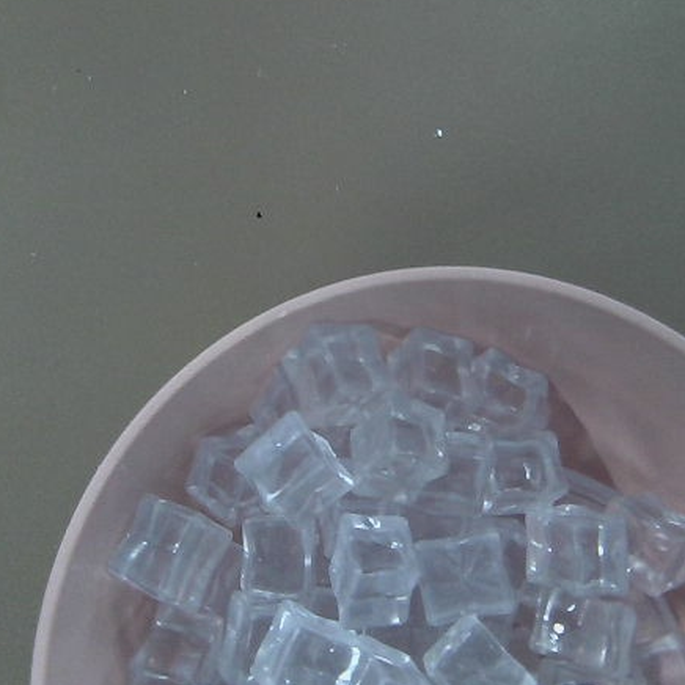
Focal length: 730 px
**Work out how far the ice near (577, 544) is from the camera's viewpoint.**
Roughly 21.2 centimeters.

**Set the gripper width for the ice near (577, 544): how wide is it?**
Around 2.8 centimeters across.

